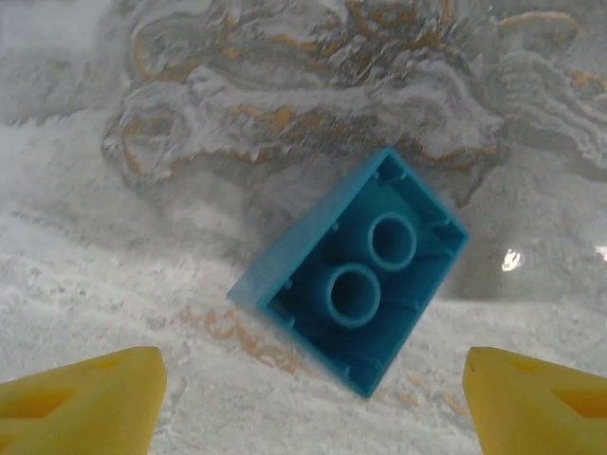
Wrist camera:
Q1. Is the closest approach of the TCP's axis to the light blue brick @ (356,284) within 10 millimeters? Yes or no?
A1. No.

